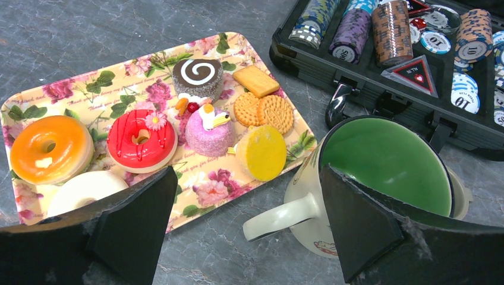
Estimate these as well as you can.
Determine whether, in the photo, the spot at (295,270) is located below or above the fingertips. The spot at (295,270) appears below the fingertips in the photo.
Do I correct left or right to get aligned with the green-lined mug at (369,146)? Right, as far as I can tell.
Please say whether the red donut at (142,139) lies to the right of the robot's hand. No.
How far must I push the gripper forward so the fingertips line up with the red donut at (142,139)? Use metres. That'd be 0.093 metres.
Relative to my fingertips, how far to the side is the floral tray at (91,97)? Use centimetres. Looks like 18.7 centimetres to the left.
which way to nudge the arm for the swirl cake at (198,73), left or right I'd say left.
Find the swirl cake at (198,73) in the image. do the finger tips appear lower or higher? In the image, the finger tips appear lower than the swirl cake at (198,73).
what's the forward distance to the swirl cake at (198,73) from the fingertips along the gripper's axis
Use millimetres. About 163 millimetres.
